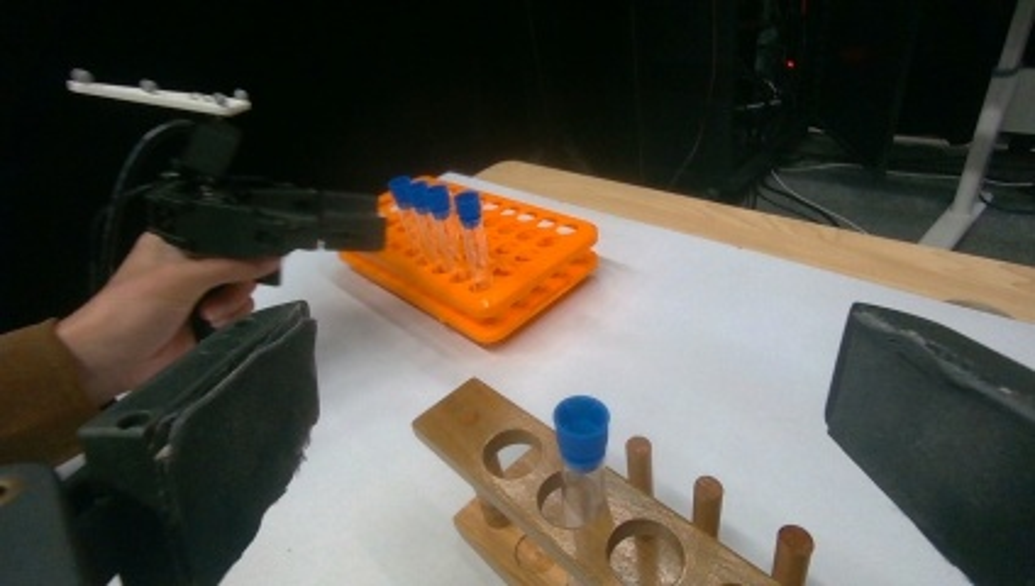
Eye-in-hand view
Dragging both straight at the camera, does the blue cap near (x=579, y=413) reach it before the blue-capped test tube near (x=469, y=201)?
Yes

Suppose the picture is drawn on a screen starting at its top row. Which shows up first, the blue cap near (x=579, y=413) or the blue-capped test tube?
The blue-capped test tube

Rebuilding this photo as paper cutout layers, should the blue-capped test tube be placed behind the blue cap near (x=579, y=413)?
Yes

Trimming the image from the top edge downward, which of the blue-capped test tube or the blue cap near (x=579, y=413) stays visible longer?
The blue cap

